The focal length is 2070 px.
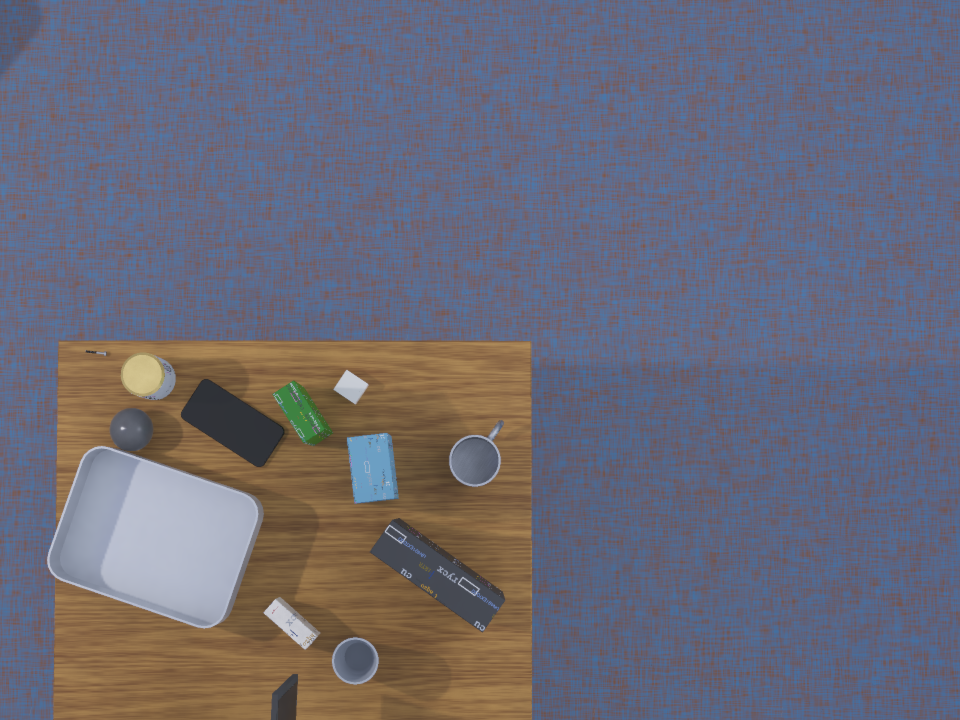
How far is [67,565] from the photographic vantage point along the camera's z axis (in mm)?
3195

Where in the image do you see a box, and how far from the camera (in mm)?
(292, 622), 3120 mm

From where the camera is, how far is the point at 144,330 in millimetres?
3912

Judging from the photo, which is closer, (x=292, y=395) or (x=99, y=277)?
(x=292, y=395)

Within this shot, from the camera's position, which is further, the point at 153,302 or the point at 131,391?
the point at 153,302

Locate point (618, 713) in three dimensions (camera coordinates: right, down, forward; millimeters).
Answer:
(259, 660, 3867)

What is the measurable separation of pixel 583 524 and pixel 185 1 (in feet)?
4.104

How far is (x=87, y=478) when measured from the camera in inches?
126.14

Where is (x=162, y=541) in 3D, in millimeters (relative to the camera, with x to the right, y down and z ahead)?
(-490, 280, 3198)

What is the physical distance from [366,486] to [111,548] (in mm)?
445

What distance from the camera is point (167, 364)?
10.396 feet

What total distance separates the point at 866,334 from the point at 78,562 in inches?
61.91

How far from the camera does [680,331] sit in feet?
12.845

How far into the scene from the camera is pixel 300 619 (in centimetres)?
314.0

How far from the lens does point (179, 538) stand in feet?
10.492

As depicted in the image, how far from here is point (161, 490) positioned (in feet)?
10.508

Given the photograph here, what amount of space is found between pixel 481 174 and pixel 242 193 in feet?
1.493

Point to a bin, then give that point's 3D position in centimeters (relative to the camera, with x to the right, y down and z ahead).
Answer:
[155, 537], at (-50.1, 27.4, 319.8)
